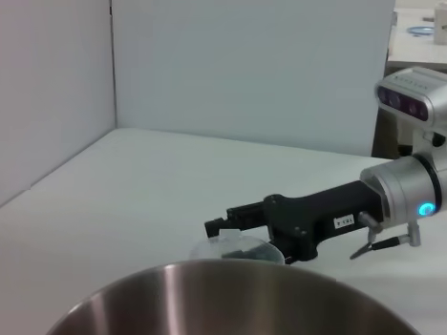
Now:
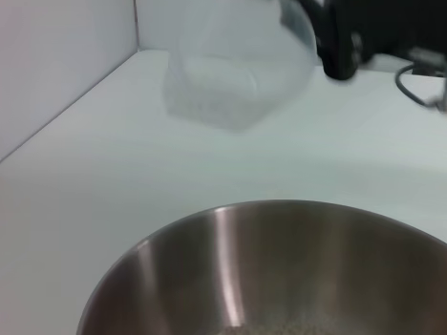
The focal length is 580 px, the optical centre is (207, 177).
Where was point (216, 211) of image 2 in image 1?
[165, 268]
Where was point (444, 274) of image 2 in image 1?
[372, 328]
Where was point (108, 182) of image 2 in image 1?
[75, 247]
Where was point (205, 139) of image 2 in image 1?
[171, 210]
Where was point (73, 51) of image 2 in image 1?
[51, 126]
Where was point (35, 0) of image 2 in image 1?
[18, 80]
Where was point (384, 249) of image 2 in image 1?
[320, 306]
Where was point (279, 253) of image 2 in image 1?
[226, 309]
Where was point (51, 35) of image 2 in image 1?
[31, 112]
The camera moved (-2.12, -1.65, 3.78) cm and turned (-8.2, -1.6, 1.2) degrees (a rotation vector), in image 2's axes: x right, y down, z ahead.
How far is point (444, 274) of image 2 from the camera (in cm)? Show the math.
Match in image 1: (372, 328)
Lens distortion: small
With the camera's turn undone = (372, 328) rotated by (8.2, 1.6, -1.2) degrees = (387, 239)
Shift in x = 387 - 444 = -57 px
Pixels from centre = 387 - 207 = 180 px
Depth = (focal length * move right - pixels from centre * move ahead) / shift = (580 * (-2.12) - 180 * 3.78) / (-57) = (-1229.6 - 680.4) / (-57) = -1910 / (-57) = 33.5 cm
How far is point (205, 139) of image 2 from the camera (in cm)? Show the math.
Match in image 1: (171, 210)
Lens distortion: small
With the camera's turn undone = (171, 210) rotated by (8.2, 1.6, -1.2) degrees = (187, 127)
Shift in x = 187 - 205 = -18 px
Pixels from centre = 187 - 207 = -20 px
Depth = (focal length * move right - pixels from centre * move ahead) / shift = (580 * (-2.12) - (-20) * 3.78) / (-18) = (-1229.6 - (-75.6)) / (-18) = -1154 / (-18) = 64.1 cm
